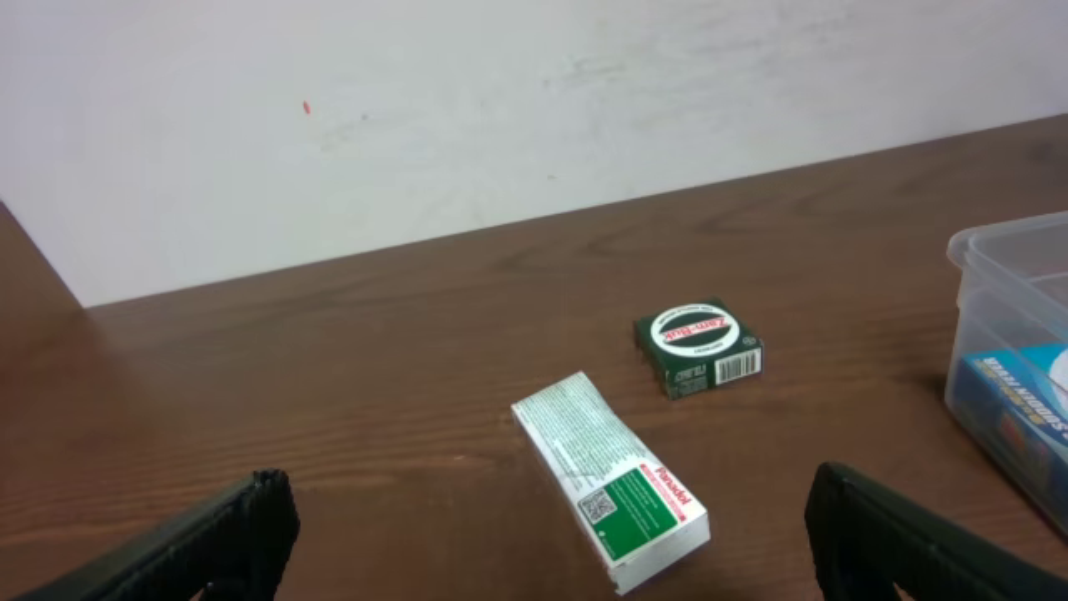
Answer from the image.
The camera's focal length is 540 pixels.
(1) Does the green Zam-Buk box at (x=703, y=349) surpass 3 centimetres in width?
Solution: yes
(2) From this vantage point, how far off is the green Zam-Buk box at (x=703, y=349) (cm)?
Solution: 33.5
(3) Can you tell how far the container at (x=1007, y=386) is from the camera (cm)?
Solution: 24.8
